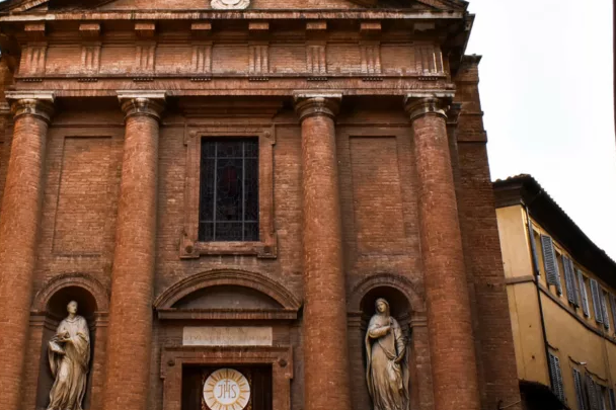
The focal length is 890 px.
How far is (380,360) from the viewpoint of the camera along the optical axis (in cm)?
1620

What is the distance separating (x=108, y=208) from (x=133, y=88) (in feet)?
8.13

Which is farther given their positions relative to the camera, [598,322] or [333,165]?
[598,322]

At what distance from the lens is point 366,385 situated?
16124 mm

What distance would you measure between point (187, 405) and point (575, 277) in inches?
797

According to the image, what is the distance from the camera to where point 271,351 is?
1621 cm

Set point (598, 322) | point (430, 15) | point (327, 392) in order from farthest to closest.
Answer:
point (598, 322) > point (430, 15) > point (327, 392)

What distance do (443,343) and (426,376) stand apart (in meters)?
0.75

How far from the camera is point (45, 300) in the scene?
16.3 metres

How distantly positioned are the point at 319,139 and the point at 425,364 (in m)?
4.67

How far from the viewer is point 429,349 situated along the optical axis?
16323 millimetres

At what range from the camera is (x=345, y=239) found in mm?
17128

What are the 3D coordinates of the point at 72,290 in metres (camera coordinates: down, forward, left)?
(1.59, 16.52, 4.40)

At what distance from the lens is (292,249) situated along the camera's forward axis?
16995 millimetres

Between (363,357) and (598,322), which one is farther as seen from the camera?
(598,322)

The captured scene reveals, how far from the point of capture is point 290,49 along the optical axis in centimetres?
1844

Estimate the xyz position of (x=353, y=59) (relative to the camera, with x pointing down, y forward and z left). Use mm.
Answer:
(-3019, 18426, -931)

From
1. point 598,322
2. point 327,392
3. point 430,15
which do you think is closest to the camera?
point 327,392

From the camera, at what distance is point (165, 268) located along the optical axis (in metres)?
16.7

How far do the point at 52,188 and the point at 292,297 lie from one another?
5213 mm

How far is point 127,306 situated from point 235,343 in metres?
2.09

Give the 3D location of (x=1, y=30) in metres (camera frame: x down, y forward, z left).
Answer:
(-3.63, 18.13, 6.39)
